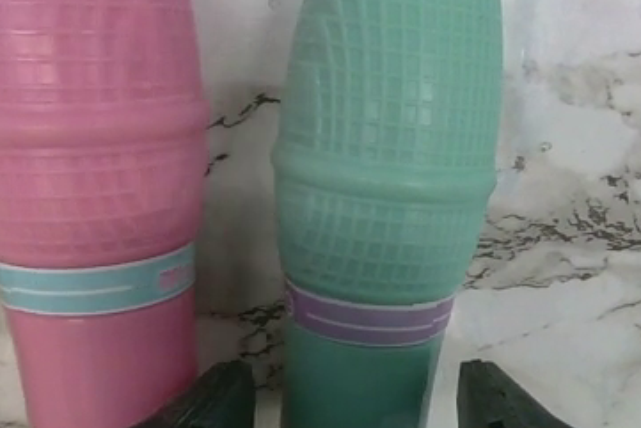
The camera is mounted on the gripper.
### If the gripper and the pink microphone were listed in the camera's left-to-right order, would the pink microphone come first?
yes

### A stop to keep the pink microphone from being shoved away by the gripper should go on which side of the pink microphone, left or right, in the camera's view?
left

